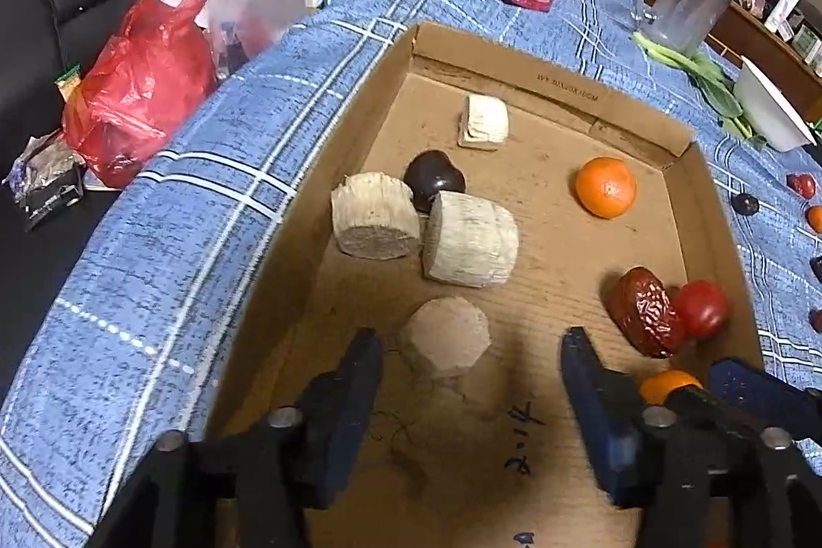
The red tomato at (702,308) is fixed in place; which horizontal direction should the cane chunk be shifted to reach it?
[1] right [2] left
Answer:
[1] right
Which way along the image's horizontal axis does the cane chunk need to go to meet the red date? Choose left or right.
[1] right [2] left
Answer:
[1] right
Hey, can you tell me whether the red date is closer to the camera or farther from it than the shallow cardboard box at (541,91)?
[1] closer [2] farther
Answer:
[1] closer
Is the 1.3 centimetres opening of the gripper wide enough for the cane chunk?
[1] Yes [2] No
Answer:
[2] No
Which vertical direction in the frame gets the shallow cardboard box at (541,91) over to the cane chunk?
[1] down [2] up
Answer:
[1] down
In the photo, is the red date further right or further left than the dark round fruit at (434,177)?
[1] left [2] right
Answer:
[2] right
